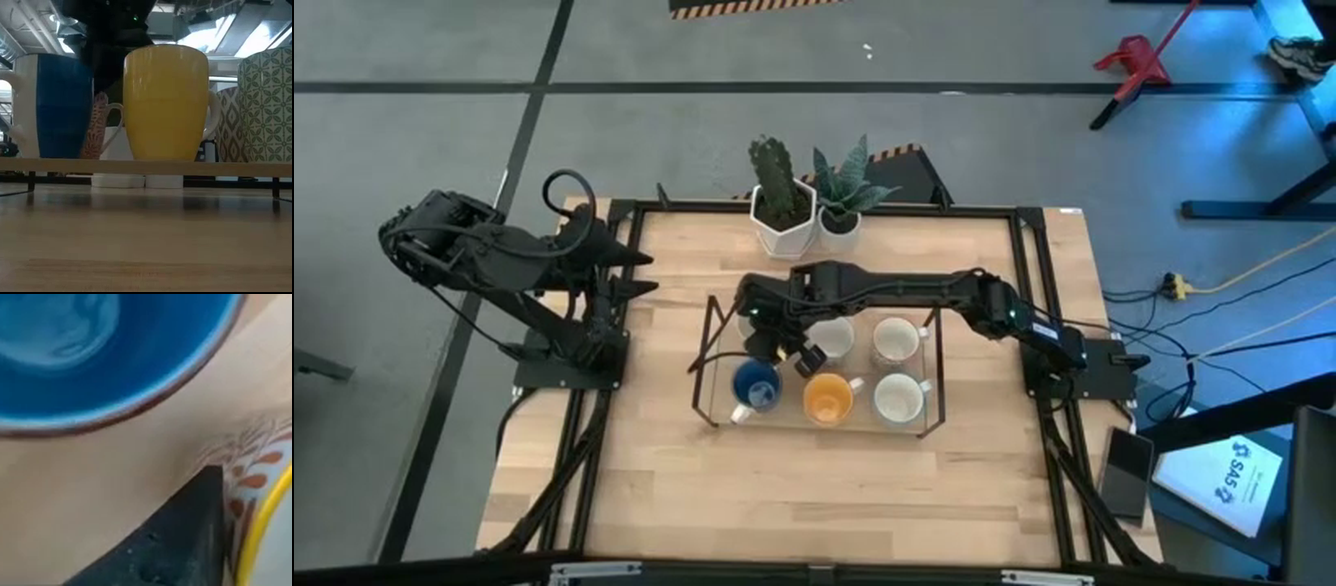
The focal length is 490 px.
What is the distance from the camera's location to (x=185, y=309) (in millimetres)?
122

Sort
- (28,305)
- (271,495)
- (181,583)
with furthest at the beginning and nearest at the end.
(28,305), (271,495), (181,583)

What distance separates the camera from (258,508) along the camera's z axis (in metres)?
0.098

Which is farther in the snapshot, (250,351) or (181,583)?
(250,351)

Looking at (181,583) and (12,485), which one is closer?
(181,583)

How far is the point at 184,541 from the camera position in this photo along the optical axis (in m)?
0.070

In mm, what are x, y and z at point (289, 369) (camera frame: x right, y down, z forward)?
(62, -30, 203)

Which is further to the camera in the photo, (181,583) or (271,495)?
(271,495)

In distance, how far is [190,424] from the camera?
197mm

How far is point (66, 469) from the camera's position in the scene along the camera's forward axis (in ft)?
0.631

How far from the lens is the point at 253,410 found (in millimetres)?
200

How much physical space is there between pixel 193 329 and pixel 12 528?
11.5 cm

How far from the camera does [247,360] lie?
0.655 feet

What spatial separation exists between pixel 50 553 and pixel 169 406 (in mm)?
72

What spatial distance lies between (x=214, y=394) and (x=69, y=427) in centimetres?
12.0

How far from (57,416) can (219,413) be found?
0.119 meters

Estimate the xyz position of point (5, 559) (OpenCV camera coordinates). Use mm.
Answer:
(-51, 44, 191)

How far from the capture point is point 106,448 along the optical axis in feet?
0.637

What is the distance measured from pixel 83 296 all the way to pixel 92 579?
136 mm

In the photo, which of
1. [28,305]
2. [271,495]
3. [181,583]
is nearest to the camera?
[181,583]

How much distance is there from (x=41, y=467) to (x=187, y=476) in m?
0.056

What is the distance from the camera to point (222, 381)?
7.80 inches

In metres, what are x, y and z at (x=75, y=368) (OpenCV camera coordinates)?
(-0.024, -0.025, 0.173)
